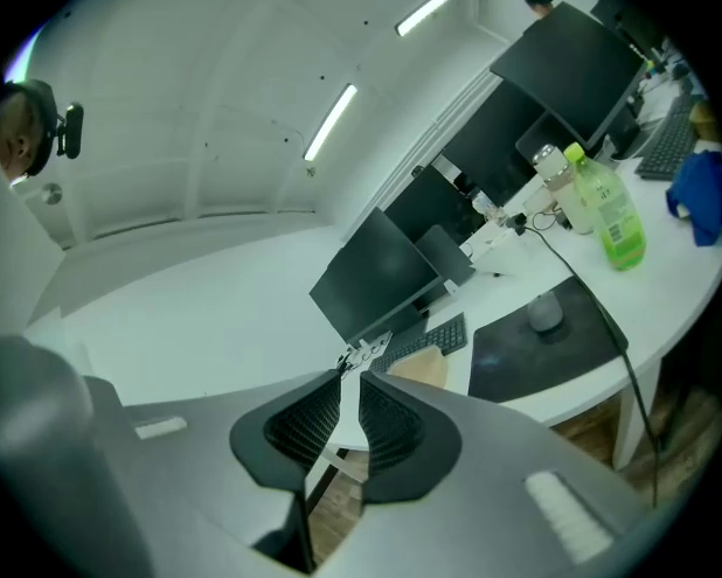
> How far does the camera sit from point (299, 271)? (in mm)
2467
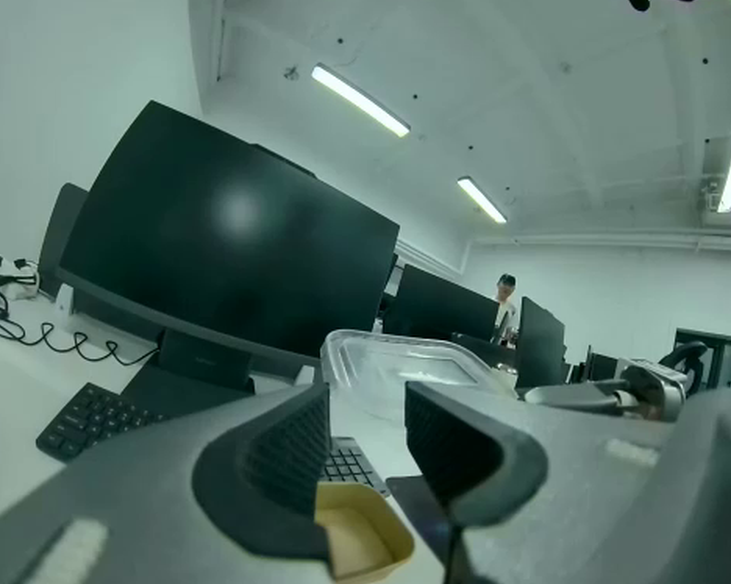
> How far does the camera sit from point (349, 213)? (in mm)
416
